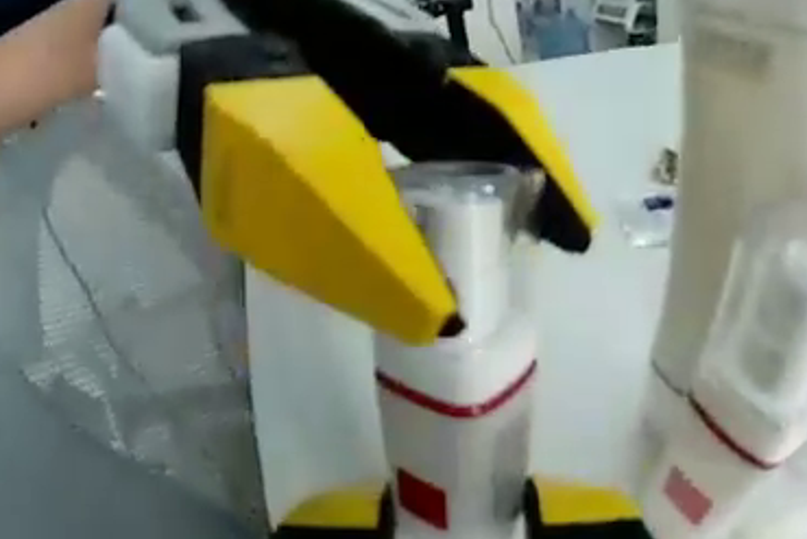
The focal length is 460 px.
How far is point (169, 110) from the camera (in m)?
0.069
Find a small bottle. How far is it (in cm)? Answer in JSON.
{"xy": [452, 396], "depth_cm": 8.0}
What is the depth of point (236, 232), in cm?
6.8
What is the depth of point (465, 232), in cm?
6.8
